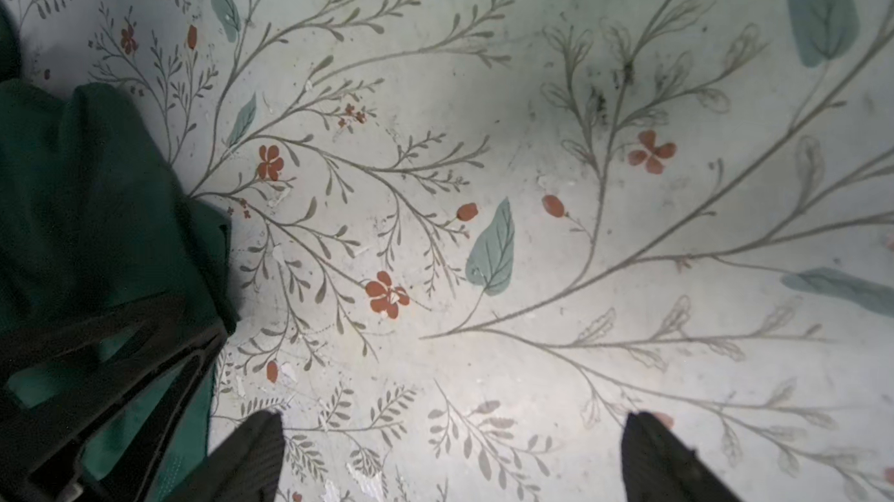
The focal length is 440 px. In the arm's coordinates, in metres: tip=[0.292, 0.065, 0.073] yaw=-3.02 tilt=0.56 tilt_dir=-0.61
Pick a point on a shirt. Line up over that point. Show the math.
Shirt: at (43, 185)
Spot straight below the gripper: (527, 322)
Error right in the picture ≈ -0.222 m
Error up in the picture ≈ 0.039 m
Picture right, in the arm's axes = (cos(yaw), sin(yaw)) = (cos(-3.02), sin(-3.02)) = (-0.993, -0.121)
Picture up, in the arm's axes = (-sin(yaw), cos(yaw)) = (0.121, -0.993)
Move = error right × picture right + error up × picture up = -0.222 × (-0.993, -0.121) + 0.039 × (0.121, -0.993) = (0.225, -0.012) m
Goal = tip + move = (0.292, 0.065) + (0.225, -0.012) = (0.517, 0.053) m
Distance to move = √(0.225² + (-0.012)²) = 0.225 m
Lined up before the move (within 0.02 m)? 0.225 ≥ 0.02, so no
